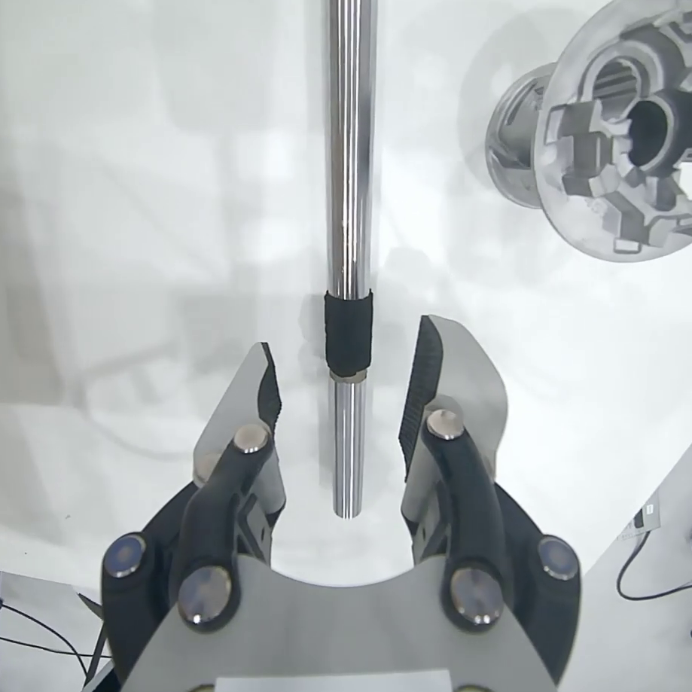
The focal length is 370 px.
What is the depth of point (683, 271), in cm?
14.3
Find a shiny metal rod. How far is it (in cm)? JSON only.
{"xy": [355, 159], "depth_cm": 11.3}
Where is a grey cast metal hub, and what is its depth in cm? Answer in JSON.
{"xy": [640, 120], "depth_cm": 7.6}
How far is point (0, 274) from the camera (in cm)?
14.1
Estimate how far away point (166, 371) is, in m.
0.163
